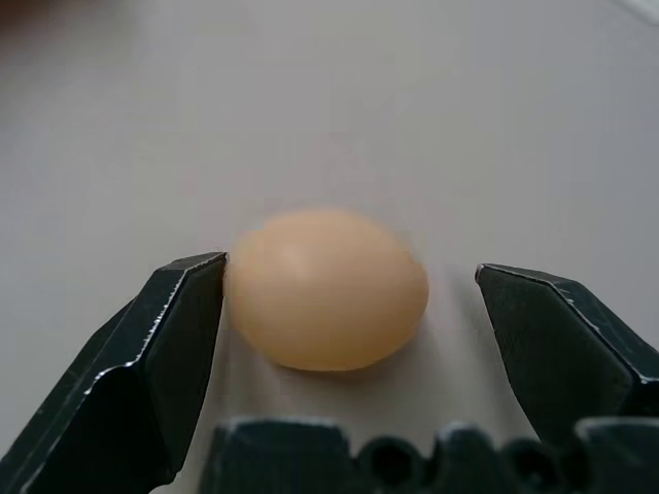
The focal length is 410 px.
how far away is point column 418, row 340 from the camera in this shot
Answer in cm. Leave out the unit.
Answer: 10.7
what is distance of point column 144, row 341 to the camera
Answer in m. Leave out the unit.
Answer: 0.060
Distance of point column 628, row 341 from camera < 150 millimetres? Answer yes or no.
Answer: yes
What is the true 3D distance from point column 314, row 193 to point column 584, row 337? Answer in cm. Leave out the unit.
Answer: 8.8
